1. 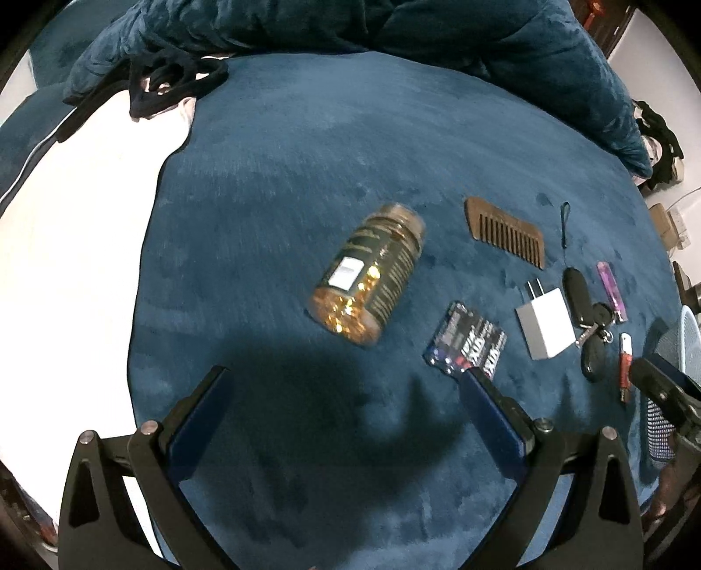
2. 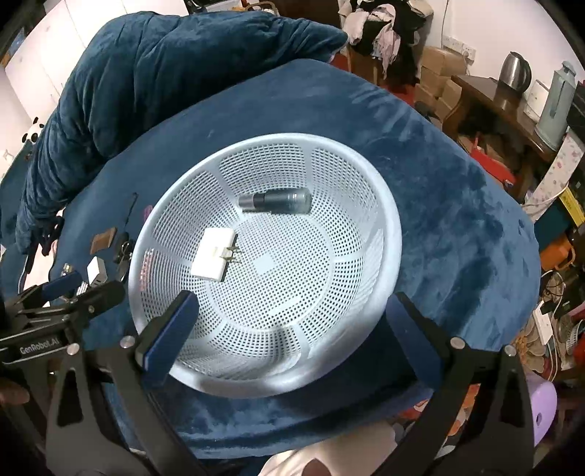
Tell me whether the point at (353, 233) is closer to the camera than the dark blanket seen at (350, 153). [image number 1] yes
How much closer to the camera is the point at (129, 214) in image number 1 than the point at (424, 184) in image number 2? 0.072 m
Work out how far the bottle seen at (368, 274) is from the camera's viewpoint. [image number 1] 0.141 m
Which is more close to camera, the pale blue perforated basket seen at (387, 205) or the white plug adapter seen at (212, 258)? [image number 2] the pale blue perforated basket
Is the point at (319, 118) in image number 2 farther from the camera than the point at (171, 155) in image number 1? yes
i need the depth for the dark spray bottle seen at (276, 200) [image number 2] 0.264 m
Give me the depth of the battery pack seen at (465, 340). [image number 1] 0.167 m
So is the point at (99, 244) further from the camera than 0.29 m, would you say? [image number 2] yes
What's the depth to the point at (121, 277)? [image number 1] 0.158 m
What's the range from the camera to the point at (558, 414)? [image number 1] 0.156 m
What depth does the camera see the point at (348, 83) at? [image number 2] 0.444 m
